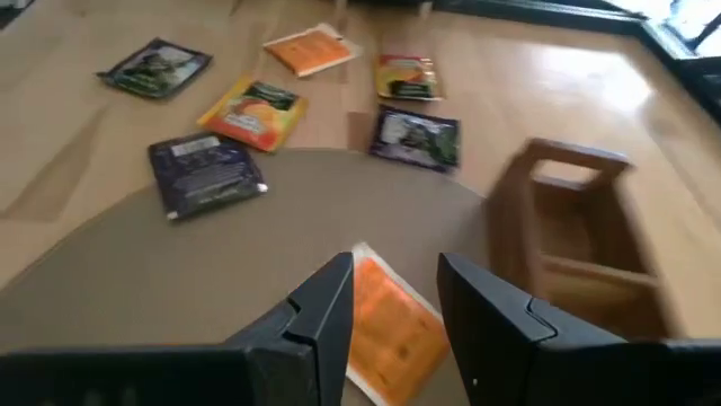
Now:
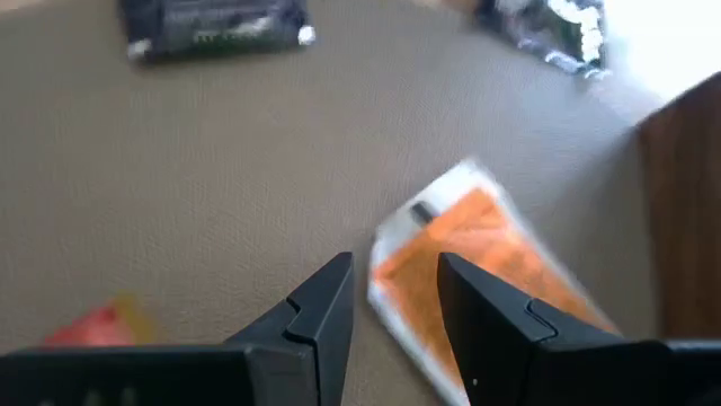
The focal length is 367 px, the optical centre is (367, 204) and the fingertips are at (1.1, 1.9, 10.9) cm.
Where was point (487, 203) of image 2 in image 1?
[374, 271]
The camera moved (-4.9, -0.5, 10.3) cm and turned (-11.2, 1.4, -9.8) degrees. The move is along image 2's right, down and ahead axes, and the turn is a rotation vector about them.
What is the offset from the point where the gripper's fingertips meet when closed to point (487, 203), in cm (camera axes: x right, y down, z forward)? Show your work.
In image 1: (374, 271)
Lens distortion: small
Without the rotation = (374, 271) rotated by (11.2, -1.4, 9.8) degrees = (360, 198)
Disparity in x = 360 − 487 = -127 px
Pixels from centre = 360 − 367 = -7 px
Depth = (focal length × move right − pixels from centre × move ahead) ÷ disparity = (367 × (-4.9) − (-7) × 10.3) ÷ (-127) = (-1798.3 − (-72.1)) ÷ (-127) = -1726.2 ÷ (-127) = 13.6 cm
Right of the camera = (x − centre x) × depth ÷ focal length = (487 − 367) × 13.6 ÷ 367 = 4.4 cm
Down from the camera = (y − centre y) × depth ÷ focal length = (203 − 204) × 13.6 ÷ 367 = 0.0 cm
From the fingertips = (right, down, depth) − fingertips = (4.4, 0.0, 13.6) − (1.1, 1.9, 10.9) = (3.3, -1.9, 2.7) cm
Between the fingers? no
